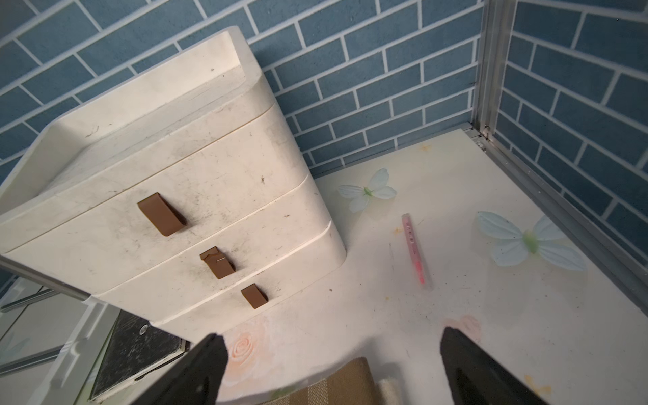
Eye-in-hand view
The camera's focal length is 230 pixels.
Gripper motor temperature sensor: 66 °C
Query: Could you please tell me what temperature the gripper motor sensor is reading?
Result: 66 °C
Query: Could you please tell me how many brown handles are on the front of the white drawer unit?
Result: There are three brown handles on the front of the drawer unit.
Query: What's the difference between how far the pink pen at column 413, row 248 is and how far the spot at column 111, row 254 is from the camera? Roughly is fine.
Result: approx. 94 millimetres
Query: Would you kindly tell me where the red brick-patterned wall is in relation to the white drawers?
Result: The brick-patterned wall is behind the drawers, but it is blue rather than red.
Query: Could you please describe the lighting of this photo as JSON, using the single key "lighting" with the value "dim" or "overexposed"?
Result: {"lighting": "dim"}
